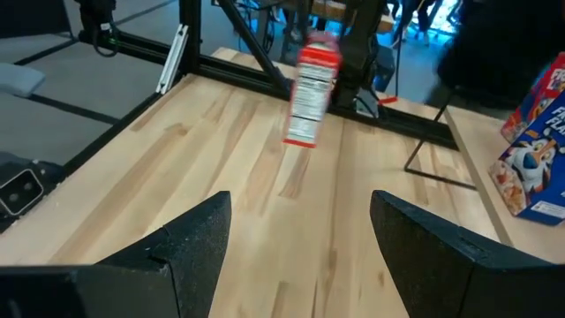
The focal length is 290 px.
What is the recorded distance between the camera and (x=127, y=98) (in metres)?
2.035

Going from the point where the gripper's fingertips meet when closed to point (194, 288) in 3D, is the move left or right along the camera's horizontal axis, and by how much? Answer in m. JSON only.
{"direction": "left", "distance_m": 0.032}

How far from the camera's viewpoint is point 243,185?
1.464 ft

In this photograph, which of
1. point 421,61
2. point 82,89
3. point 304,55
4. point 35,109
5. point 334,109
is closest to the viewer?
point 304,55

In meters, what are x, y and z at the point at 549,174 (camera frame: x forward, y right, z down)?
(0.258, 0.245, 0.016)

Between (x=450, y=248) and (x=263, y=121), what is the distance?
53.7cm

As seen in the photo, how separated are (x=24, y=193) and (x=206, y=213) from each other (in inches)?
14.80

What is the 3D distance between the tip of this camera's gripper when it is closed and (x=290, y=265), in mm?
278

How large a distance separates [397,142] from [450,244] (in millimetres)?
599

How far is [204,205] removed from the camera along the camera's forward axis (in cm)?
9.0

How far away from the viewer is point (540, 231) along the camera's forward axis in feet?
0.914

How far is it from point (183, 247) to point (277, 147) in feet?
1.545

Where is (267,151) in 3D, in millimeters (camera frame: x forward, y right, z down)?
(517, -26, -11)

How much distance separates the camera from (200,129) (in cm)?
53.0

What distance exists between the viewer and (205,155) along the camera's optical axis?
0.481m

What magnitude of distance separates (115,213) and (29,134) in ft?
5.733

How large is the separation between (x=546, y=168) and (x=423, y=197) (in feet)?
0.814

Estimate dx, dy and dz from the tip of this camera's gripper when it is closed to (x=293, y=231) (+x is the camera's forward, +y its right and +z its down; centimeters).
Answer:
(29.0, 0.6, 8.5)

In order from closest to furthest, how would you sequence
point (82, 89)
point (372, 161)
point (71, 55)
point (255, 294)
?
point (255, 294), point (372, 161), point (82, 89), point (71, 55)

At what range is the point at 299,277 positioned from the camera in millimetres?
351

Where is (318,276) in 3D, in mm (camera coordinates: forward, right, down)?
(358, 46, 149)

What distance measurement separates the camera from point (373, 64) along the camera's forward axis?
1.866 feet

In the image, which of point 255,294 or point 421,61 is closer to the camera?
point 255,294

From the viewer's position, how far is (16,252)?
31.0 cm

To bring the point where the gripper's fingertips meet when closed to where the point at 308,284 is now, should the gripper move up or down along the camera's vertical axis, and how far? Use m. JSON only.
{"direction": "down", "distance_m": 0.136}

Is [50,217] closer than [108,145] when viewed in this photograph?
Yes

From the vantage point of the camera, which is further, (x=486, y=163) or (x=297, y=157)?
(x=297, y=157)
